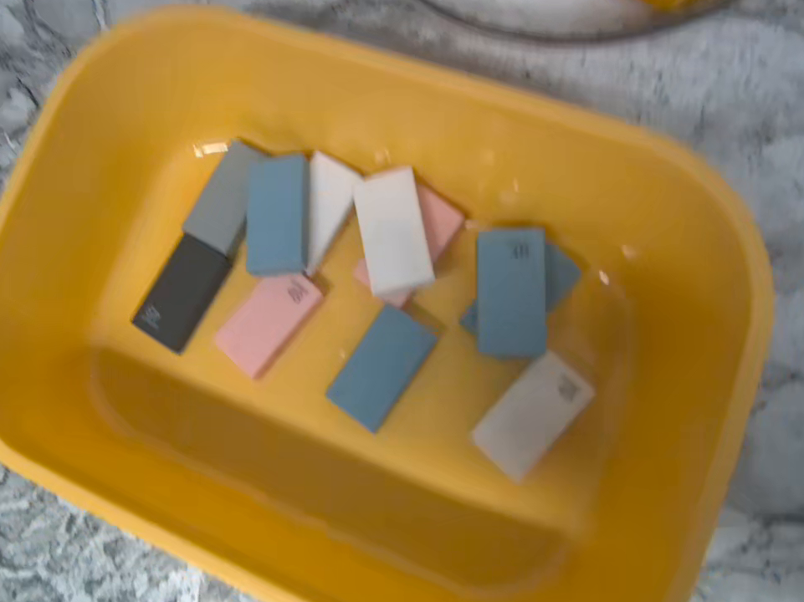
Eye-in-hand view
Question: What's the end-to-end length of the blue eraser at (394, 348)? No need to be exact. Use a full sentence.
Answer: The span of the blue eraser at (394, 348) along its longest direction is 4 centimetres.

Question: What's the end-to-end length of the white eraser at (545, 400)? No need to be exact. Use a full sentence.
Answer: The span of the white eraser at (545, 400) along its longest direction is 4 centimetres.

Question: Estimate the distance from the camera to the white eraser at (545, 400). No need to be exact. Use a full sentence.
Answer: The range from the camera to the white eraser at (545, 400) is 21 centimetres.

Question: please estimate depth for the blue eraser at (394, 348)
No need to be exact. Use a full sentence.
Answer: From the lens, the blue eraser at (394, 348) is about 22 centimetres away.

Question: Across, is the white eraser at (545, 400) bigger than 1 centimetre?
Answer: Yes

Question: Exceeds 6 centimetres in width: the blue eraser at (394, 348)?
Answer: No

